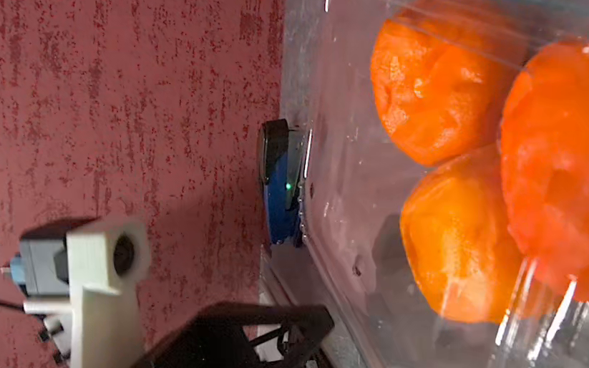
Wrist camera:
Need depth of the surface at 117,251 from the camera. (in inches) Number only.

10.4

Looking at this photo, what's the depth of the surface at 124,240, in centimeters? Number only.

26.9

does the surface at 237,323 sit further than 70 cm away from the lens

No

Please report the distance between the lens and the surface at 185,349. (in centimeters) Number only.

29.1

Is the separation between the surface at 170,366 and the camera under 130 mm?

No

